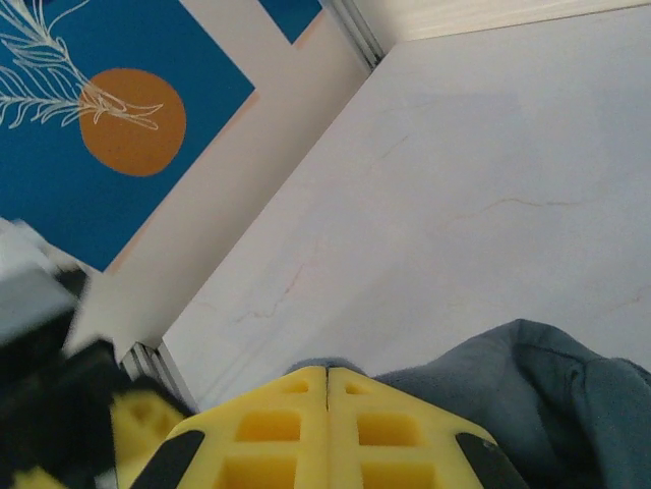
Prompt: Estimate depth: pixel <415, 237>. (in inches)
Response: It's 18.3 inches away.

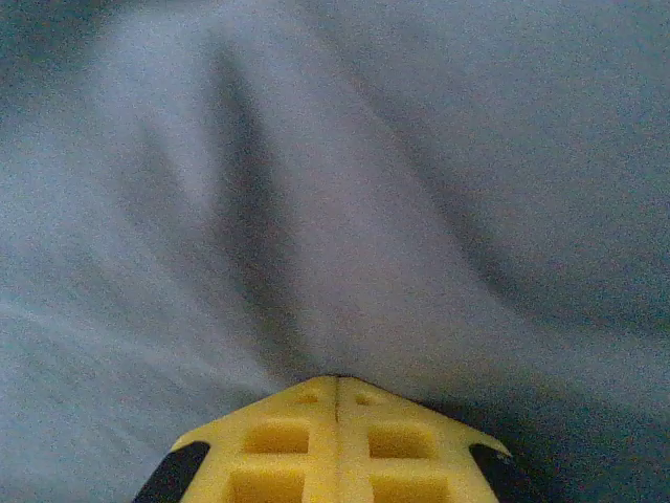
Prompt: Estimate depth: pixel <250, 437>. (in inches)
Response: It's 2.7 inches away.

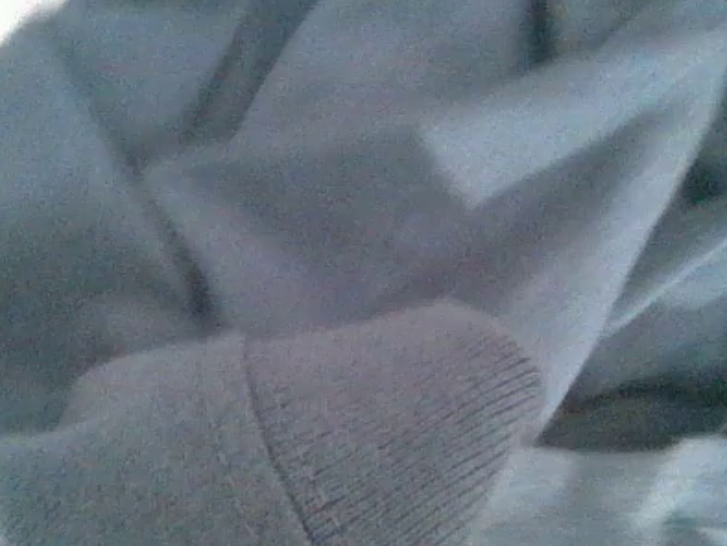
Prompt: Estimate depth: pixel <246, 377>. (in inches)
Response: It's 2.7 inches away.

